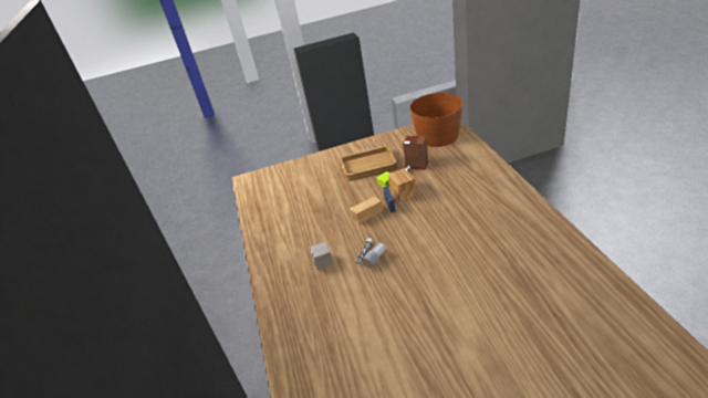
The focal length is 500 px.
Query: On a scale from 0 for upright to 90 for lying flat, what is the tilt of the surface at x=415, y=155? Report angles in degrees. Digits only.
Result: 0
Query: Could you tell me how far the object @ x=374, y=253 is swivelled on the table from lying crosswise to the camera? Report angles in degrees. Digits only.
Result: 51
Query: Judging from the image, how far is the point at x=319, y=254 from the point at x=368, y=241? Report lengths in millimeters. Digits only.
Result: 109
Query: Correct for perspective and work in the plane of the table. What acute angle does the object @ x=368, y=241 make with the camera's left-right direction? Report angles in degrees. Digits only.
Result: 65
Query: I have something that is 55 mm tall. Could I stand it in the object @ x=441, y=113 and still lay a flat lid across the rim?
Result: Yep.
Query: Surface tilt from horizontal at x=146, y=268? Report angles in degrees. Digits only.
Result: 90
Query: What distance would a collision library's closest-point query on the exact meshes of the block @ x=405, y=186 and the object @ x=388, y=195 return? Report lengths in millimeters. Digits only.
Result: 14
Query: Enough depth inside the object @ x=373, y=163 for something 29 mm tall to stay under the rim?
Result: Nope.
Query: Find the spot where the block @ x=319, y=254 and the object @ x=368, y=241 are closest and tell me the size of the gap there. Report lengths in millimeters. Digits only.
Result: 45
